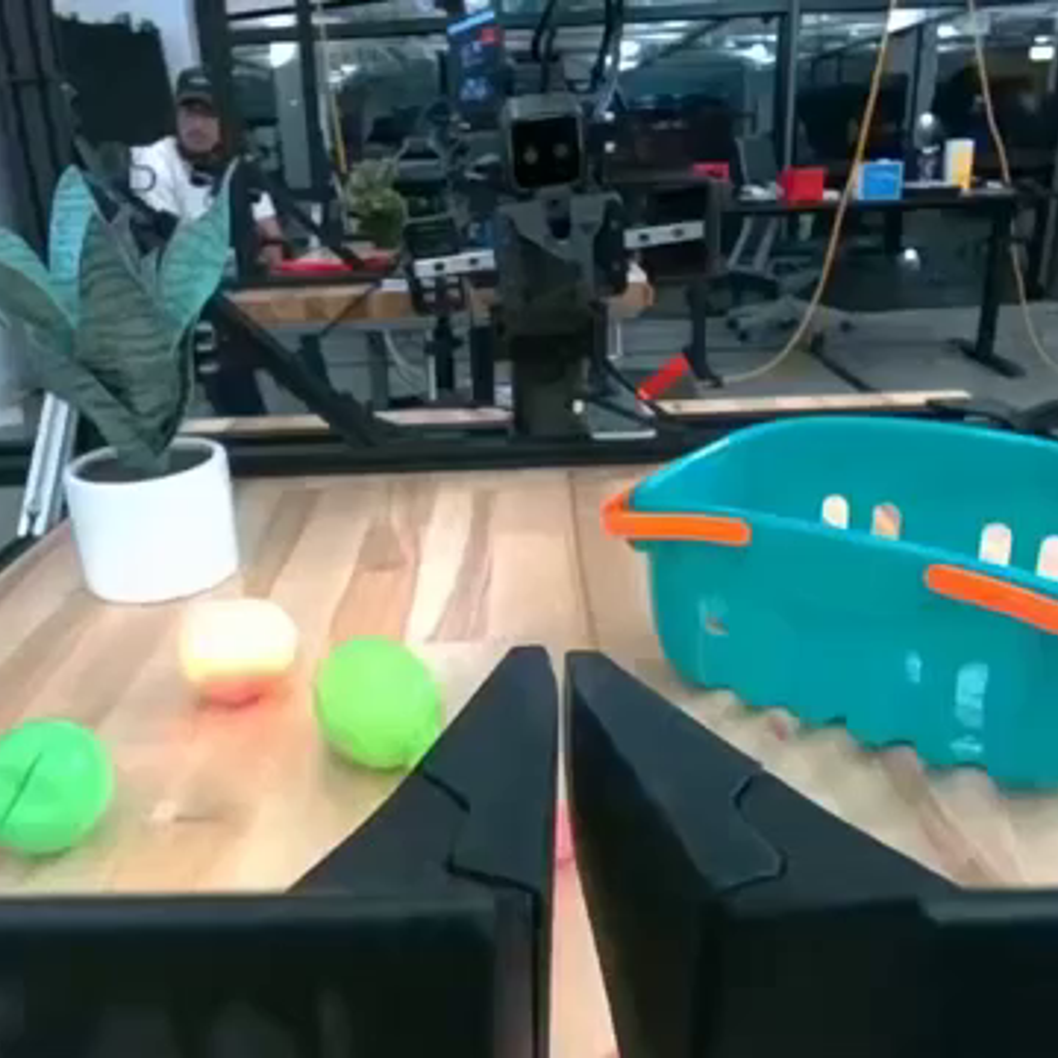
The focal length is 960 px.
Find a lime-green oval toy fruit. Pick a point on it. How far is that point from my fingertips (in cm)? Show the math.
Where the fingertips would meet: at (584, 695), depth: about 10.9 cm
Lime-green oval toy fruit: at (45, 774), depth: about 34.4 cm
Forward = object depth - fingertip depth = 34.4 - 10.9 = 23.5 cm
Right of the fingertips: about -17.2 cm
Down from the fingertips: about 6.9 cm
Total distance = sqrt(forward^2 + right^2 + down^2) = sqrt(23.5^2 + (-17.2)^2 + 6.9^2) = 29.9 cm
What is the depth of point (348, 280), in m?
1.79
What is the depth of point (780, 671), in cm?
40.4
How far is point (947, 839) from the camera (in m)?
0.34
